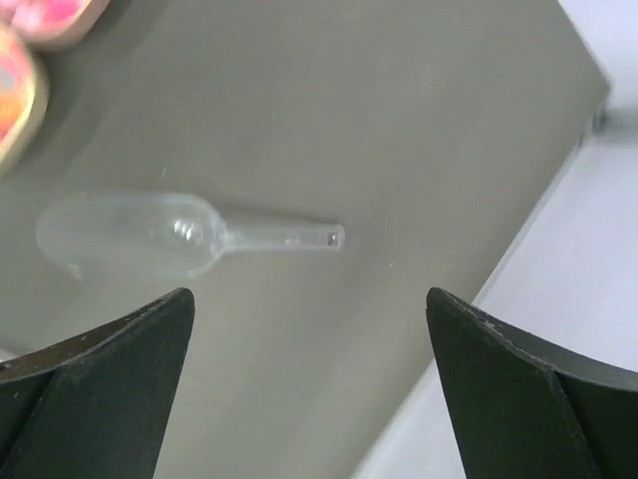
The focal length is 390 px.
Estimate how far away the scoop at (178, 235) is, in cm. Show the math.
True size ≈ 25.1 cm
Endpoints: (37, 234), (344, 237)
Size in the image = √((344 − 37)² + (237 − 234)²) = 307 px
Distance from the camera = focal length × true size / size in the image = 390 × 25.1 / 307 = 31.9 cm
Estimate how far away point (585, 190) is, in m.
0.477
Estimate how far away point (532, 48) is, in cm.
40.4
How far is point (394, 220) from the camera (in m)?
0.393
